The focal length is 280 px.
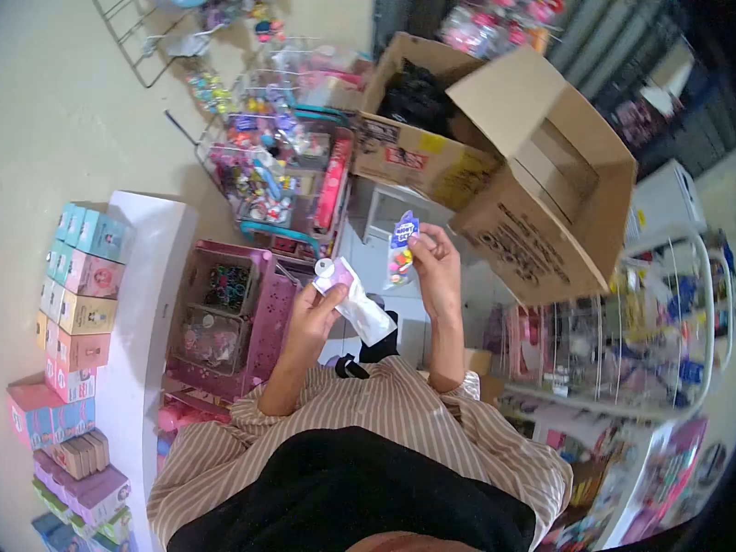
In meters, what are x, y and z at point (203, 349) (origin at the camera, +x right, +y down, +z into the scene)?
(-0.286, 0.132, 0.426)

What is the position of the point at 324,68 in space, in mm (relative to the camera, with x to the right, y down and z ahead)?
(-136, -755, 820)

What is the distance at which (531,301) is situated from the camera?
0.648 m

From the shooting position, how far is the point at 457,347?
355 mm

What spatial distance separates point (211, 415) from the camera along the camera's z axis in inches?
16.79

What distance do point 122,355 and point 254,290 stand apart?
0.884 ft

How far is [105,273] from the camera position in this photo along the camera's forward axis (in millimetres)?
226

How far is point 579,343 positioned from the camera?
0.681 metres

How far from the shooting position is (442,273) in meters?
0.330

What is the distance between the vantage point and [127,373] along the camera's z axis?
24.6 cm

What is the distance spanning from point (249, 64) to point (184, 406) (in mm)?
788

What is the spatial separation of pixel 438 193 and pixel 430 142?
0.209 metres

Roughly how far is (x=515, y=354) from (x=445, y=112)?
87.5cm

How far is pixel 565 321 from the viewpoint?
0.698 m

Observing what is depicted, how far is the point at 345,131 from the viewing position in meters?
0.807

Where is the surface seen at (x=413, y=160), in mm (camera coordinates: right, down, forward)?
(110, -263, 608)
